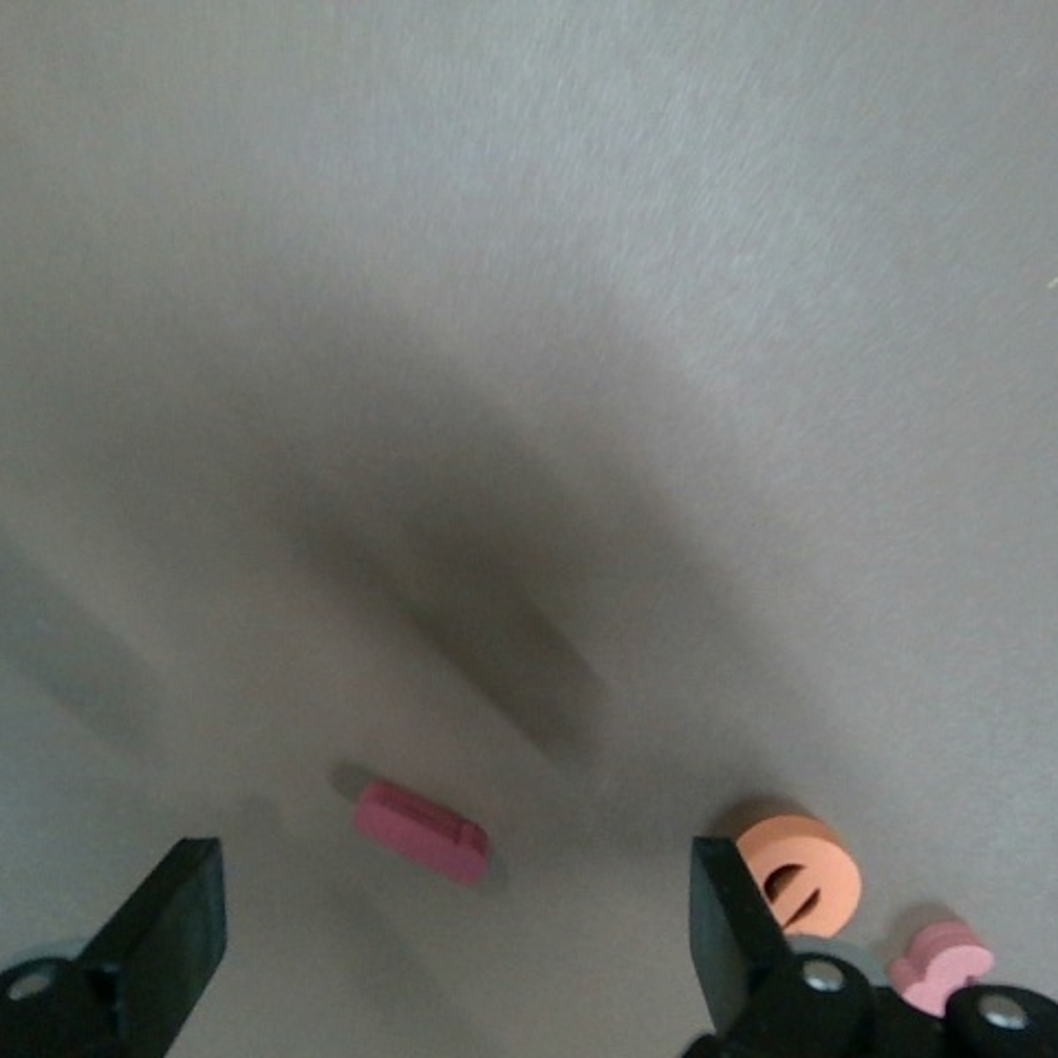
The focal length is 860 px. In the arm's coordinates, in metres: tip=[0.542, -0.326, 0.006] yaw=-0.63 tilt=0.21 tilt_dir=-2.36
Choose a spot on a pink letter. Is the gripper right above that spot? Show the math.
Pink letter: at (944, 962)
Spot straight below the gripper: (460, 844)
Error right in the picture ≈ 0.097 m
Error up in the picture ≈ -0.028 m
Picture right, in the arm's axes = (cos(yaw), sin(yaw)) = (cos(-0.63), sin(-0.63)) = (0.808, -0.589)
Picture up, in the arm's axes = (-sin(yaw), cos(yaw)) = (0.589, 0.808)
Move = error right · picture right + error up · picture up = 0.097 · (0.808, -0.589) + (-0.028) · (0.589, 0.808) = (0.062, -0.080) m
Target = tip + move = (0.542, -0.326) + (0.062, -0.080) = (0.604, -0.406) m
Distance to move = √(0.062² + (-0.080)²) = 0.101 m
Lined up (within 0.02 m)? 0.101 ≥ 0.02, so no
